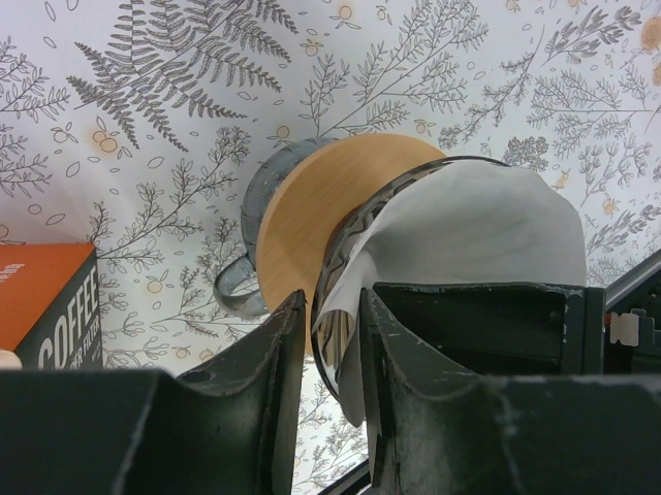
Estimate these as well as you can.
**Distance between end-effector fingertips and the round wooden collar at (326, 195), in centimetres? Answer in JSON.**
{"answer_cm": 5.5}

